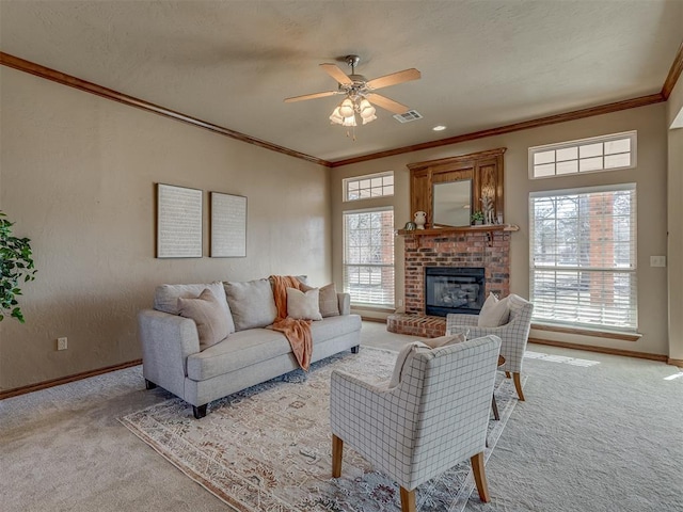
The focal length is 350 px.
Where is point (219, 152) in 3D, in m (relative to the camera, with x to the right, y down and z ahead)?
(-1.65, -1.40, 4.73)

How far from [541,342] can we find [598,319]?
70 cm

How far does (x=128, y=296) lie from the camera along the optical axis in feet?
12.4

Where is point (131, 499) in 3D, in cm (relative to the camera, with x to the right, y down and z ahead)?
(-103, 120, 173)

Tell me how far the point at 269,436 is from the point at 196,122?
12.4 feet

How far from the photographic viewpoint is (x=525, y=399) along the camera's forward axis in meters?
2.88

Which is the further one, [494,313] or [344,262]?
[344,262]

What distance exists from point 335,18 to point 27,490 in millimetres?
3383

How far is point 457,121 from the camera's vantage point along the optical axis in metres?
4.62

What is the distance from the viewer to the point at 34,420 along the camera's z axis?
8.34 feet

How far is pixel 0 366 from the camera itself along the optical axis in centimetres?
296

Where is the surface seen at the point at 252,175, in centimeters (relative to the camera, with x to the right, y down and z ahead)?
(-132, -119, 519)

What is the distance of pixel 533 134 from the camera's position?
4.65 m

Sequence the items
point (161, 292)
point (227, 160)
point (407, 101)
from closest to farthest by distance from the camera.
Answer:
point (161, 292)
point (407, 101)
point (227, 160)

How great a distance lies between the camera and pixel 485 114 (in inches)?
173

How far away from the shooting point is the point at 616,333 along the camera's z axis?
4082mm

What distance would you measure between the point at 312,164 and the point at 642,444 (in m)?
5.50

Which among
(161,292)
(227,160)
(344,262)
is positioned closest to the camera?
(161,292)

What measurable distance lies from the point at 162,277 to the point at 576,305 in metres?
5.02

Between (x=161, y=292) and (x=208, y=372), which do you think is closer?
(x=208, y=372)

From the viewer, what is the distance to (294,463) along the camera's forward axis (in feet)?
6.68

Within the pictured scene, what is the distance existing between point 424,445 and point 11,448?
254 cm

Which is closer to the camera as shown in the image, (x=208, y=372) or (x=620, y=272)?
(x=208, y=372)
